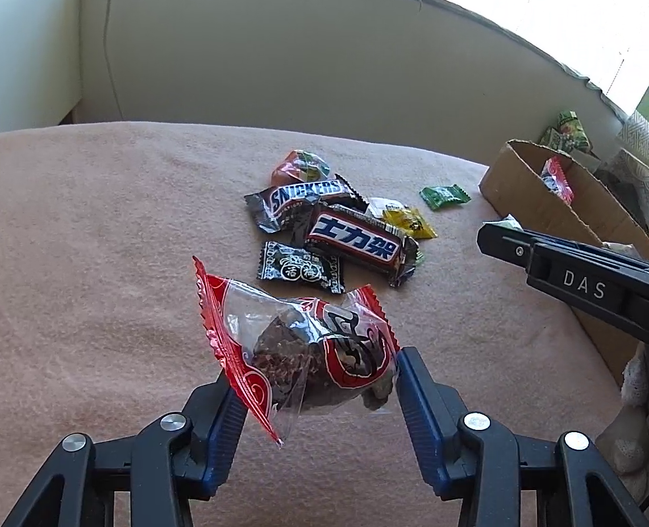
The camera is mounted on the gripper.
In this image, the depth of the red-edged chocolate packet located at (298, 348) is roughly 9 cm.
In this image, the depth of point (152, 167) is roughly 23 cm.
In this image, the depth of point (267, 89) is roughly 64 cm.
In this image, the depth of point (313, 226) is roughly 21 cm.
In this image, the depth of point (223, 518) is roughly 10 cm.
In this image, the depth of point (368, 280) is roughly 21 cm.
